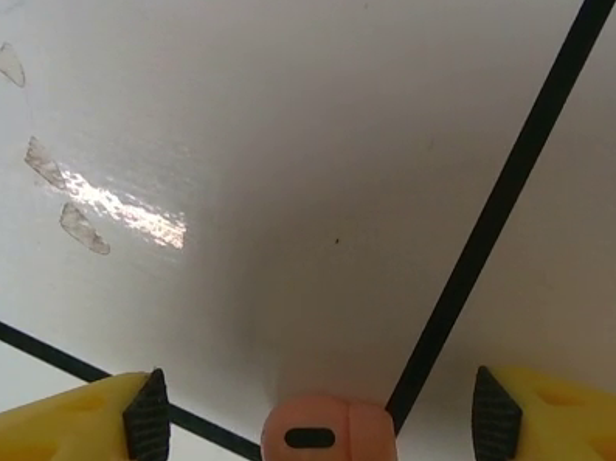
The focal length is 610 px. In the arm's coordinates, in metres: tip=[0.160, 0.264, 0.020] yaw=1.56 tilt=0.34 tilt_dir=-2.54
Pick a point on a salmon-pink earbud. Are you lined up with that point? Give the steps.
Salmon-pink earbud: at (331, 435)
Spot straight below the gripper: (331, 365)
Offset right in the image ≈ 0.001 m
Offset up in the image ≈ -0.007 m
Image right, in the arm's axes = (cos(yaw), sin(yaw)) = (cos(1.56), sin(1.56)) = (0.011, 1.000)
Image up, in the arm's axes = (-sin(yaw), cos(yaw)) = (-1.000, 0.011)
Move = offset right × image right + offset up × image up = 0.001 × (0.011, 1.000) + (-0.007) × (-1.000, 0.011) = (0.007, 0.001) m
Target = tip + move = (0.160, 0.264) + (0.007, 0.001) = (0.167, 0.265) m
Length of the move = √(0.007² + 0.001²) = 0.007 m
Lined up (within 0.02 m)? 0.007 < 0.02, so yes
